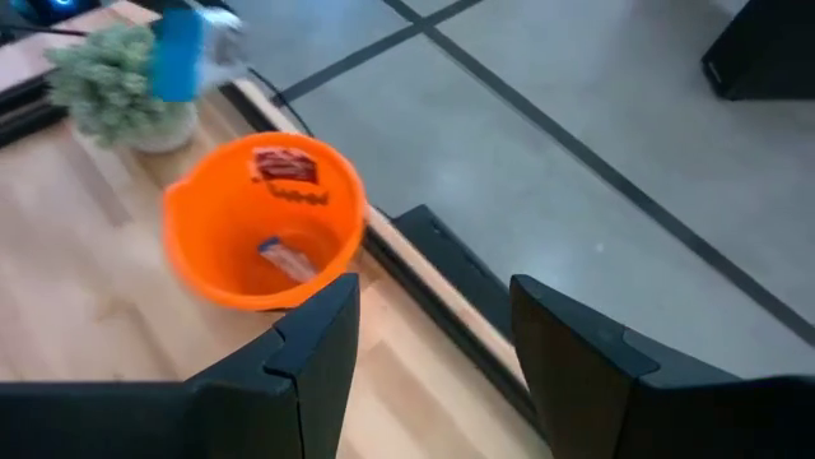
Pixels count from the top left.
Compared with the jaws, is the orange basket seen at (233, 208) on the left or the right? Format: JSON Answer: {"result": "left"}
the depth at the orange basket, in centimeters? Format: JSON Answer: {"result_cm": 42.0}
